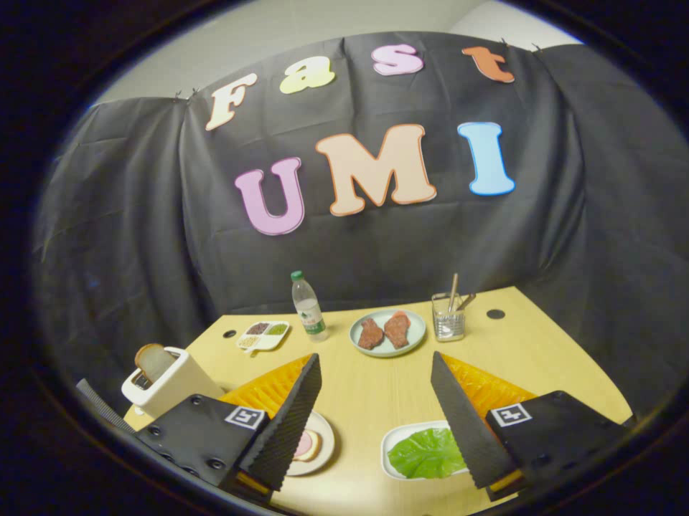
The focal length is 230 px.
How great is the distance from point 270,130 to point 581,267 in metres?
1.455

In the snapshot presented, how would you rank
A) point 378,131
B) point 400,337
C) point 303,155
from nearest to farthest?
point 400,337
point 378,131
point 303,155

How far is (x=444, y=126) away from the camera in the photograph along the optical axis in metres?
0.641

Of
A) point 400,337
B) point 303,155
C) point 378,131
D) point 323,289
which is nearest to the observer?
point 400,337

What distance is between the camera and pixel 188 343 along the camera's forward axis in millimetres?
823

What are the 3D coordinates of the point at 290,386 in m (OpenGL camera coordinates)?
(-0.030, -0.074, -0.101)

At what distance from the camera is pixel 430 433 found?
26.2 cm

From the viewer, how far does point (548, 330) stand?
17.34 inches

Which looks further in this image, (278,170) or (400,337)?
(278,170)

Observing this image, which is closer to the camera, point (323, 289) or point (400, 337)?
point (400, 337)

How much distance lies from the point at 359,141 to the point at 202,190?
2.372 feet

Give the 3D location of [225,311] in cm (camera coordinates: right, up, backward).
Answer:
(-58.9, -28.3, -101.2)

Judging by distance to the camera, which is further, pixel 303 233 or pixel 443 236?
pixel 303 233

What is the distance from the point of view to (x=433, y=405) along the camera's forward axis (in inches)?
13.40

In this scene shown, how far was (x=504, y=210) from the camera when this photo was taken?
683 millimetres

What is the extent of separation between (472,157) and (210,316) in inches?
54.80

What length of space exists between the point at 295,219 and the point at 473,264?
681mm

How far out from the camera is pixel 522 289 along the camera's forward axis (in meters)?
0.746

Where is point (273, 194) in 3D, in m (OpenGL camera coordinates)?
(-0.273, 0.273, -0.836)

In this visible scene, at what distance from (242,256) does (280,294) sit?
0.796ft

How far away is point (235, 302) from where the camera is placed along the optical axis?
0.997m

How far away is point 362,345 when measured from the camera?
0.569 meters

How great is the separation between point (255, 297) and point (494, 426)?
103.8 centimetres
